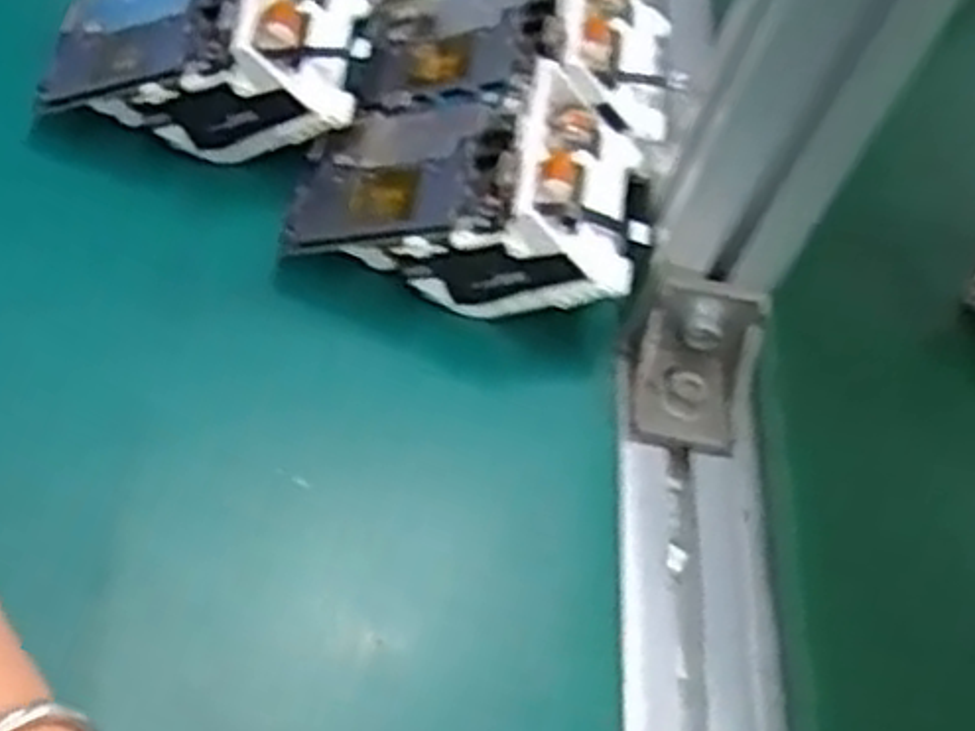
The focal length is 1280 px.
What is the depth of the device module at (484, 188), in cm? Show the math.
Opposite edges: (281, 228), (645, 228)
Physical size ~ 12.7 cm
Apparent size = 645 - 281 = 364 px
Depth = focal length * physical size / apparent size = 1280 * 12.7 / 364 = 44.7 cm
